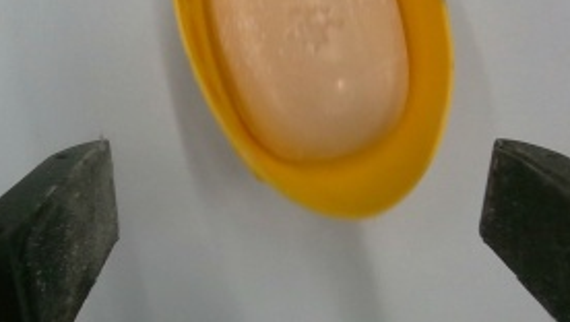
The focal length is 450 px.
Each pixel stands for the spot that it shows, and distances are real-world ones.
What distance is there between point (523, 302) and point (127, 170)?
16.0 cm

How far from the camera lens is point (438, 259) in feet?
0.578

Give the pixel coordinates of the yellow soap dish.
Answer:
(343,188)

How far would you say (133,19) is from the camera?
0.175 meters

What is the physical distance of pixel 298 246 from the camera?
17.3 centimetres

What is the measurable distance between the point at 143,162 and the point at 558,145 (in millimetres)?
164

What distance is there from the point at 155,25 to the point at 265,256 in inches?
3.98

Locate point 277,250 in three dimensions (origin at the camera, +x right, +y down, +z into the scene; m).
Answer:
(-0.003, 0.034, 0.172)

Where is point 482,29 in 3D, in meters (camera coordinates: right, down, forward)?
(0.081, -0.054, 0.185)

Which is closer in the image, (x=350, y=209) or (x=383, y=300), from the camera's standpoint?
(x=350, y=209)

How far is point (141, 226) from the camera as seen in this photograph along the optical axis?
6.68 inches

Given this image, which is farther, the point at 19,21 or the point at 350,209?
the point at 19,21

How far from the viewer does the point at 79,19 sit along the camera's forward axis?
0.174m

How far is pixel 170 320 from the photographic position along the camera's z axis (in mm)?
168

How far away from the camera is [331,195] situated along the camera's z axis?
130mm

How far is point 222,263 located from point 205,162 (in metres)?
0.039

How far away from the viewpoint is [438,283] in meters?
0.176
